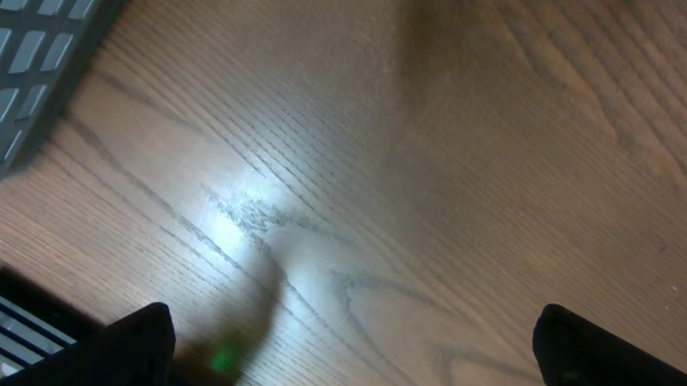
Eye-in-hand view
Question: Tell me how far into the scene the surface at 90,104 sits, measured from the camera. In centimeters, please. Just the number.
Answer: 28.2

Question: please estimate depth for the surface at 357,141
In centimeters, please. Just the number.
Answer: 28.1

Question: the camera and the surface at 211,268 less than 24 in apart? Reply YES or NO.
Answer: YES

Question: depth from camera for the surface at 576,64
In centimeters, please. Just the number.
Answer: 25.9

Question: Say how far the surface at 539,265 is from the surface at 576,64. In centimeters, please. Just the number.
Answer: 15.5

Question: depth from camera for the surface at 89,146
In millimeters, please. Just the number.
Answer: 290

